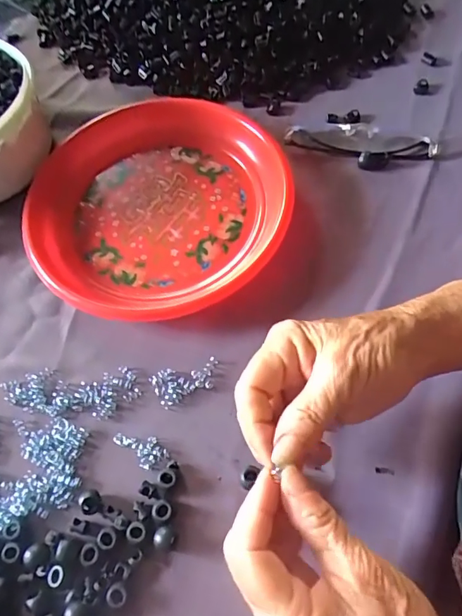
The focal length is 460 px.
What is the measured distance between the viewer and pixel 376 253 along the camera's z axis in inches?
15.06

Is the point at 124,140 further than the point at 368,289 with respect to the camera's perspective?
Yes

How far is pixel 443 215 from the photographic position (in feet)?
1.294

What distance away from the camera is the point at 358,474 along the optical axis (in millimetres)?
311

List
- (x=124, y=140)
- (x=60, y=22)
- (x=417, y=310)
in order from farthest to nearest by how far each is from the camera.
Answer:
(x=60, y=22) > (x=124, y=140) > (x=417, y=310)

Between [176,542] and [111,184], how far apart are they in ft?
0.996

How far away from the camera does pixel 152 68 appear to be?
47.6 centimetres

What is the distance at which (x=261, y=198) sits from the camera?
0.394 metres

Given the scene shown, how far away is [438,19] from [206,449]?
20.96 inches

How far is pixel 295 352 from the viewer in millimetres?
260

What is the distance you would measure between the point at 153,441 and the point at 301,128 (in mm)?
310

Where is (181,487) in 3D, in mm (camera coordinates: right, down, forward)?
(-33, 122, 312)

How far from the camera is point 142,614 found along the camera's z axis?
281 mm

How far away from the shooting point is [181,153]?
0.436 metres

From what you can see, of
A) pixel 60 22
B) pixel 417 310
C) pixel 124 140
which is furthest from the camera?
pixel 60 22

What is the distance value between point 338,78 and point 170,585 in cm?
47.0

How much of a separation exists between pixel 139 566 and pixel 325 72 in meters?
0.466

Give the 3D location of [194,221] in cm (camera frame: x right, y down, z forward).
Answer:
(-3.2, -7.5, 40.1)

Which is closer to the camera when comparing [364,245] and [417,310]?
[417,310]

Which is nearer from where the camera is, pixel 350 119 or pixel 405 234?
pixel 405 234

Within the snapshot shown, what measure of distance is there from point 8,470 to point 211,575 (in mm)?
156

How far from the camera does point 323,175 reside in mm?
421

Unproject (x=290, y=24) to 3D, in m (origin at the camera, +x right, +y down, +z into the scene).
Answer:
(0.060, -0.286, 0.464)
